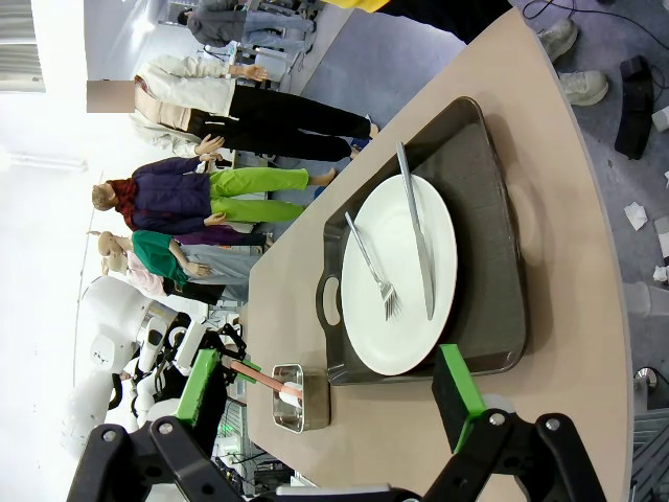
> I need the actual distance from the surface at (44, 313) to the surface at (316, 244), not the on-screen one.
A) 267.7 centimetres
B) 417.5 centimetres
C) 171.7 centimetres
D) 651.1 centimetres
B
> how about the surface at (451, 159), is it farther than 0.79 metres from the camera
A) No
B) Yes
A
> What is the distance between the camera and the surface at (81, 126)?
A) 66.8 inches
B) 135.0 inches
B
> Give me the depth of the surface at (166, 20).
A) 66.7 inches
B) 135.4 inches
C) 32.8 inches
B
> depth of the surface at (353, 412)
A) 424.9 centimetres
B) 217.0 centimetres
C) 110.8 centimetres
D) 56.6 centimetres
D
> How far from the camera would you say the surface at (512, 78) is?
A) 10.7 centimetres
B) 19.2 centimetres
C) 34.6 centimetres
C
